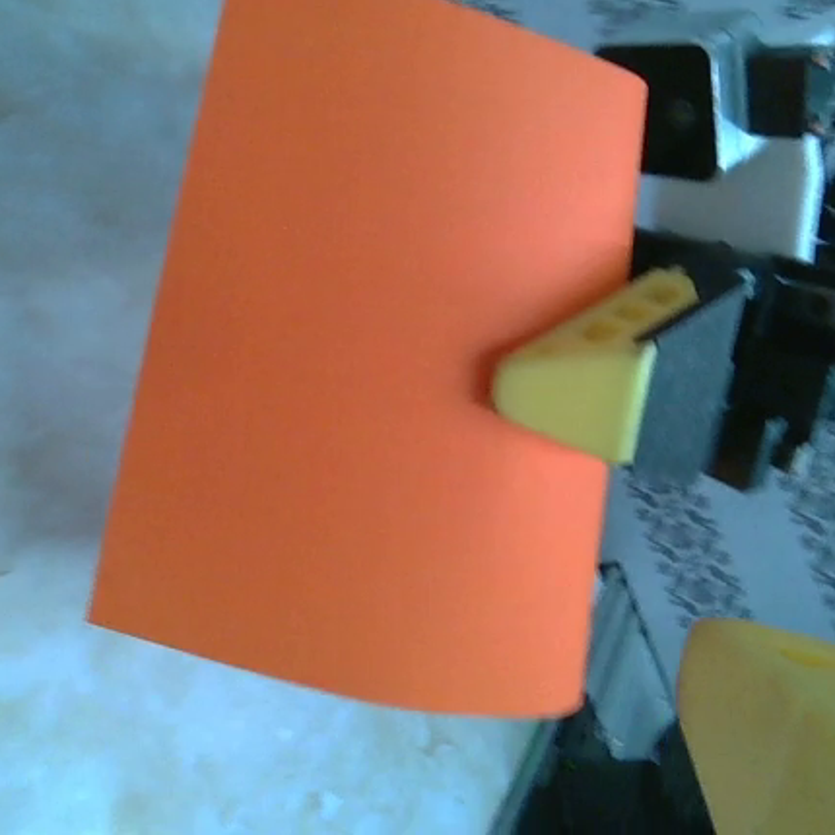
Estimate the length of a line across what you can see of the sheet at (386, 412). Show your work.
Physical size ≈ 17.2 cm
Endpoints: (325, 690), (475, 13)
Apparent size = √((475 − 325)² + (690 − 13)²) = 693 px
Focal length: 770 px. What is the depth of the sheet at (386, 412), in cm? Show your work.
Depth = focal length × physical size ÷ apparent size = 770 × 17.2 ÷ 693 = 19.1 cm
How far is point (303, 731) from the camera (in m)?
0.358
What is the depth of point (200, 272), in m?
0.186
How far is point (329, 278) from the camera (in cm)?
18.9
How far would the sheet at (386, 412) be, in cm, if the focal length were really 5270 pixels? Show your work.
Depth = focal length × physical size ÷ apparent size = 5270 × 17.2 ÷ 693 = 130.8 cm
